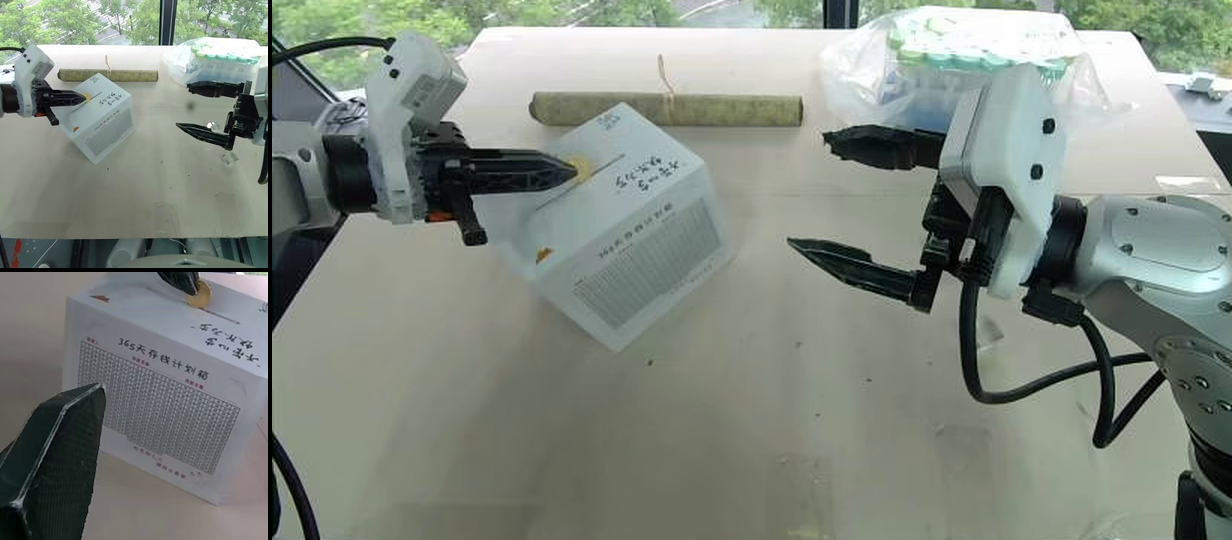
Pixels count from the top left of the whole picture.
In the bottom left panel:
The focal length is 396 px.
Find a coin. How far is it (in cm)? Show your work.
Location: (202, 299)
Endpoints: (193, 306), (208, 286)
Size in pixels = √((208 - 193)² + (306 - 286)²) = 25 px
Real size ≈ 2.1 cm
Depth = focal length · real size / size in pixels = 396 · 2.1 / 25 = 33.3 cm
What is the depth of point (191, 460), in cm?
33.5
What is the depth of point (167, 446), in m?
0.338
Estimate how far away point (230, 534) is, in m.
0.326
